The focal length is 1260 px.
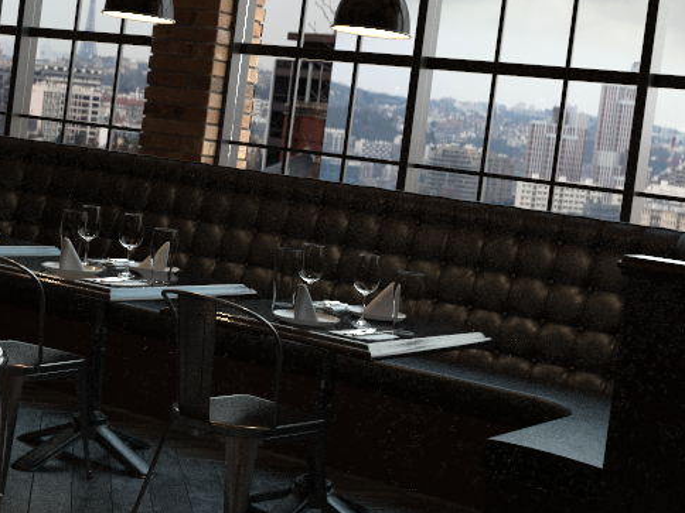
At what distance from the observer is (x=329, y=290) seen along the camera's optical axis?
6.01 m

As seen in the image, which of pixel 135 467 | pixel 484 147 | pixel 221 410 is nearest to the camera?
pixel 221 410

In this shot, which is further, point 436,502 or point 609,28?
point 609,28

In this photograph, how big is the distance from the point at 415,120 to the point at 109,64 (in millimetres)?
2234

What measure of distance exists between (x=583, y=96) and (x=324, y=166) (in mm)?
1529

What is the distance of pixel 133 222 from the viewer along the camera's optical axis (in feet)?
16.3

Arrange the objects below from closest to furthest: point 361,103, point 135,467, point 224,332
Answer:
1. point 135,467
2. point 224,332
3. point 361,103

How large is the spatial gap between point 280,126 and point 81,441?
2312 millimetres

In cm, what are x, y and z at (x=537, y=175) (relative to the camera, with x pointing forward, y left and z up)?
(612, -96, 40)

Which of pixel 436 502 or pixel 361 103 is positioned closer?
pixel 436 502

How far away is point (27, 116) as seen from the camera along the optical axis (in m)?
8.04

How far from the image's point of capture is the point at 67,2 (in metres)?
7.87

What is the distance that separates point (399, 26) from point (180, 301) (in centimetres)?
122

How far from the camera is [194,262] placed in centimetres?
645

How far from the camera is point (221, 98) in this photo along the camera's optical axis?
23.2ft

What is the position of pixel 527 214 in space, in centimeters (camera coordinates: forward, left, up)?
(555, -82, 19)

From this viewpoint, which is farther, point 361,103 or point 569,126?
point 361,103

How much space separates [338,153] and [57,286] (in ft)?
8.00

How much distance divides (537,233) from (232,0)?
8.27 ft

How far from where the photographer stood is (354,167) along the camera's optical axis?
6.70 meters

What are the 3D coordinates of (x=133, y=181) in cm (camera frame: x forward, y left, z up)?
(678, 112, 41)

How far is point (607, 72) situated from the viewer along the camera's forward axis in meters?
5.90

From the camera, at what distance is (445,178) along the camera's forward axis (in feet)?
21.0
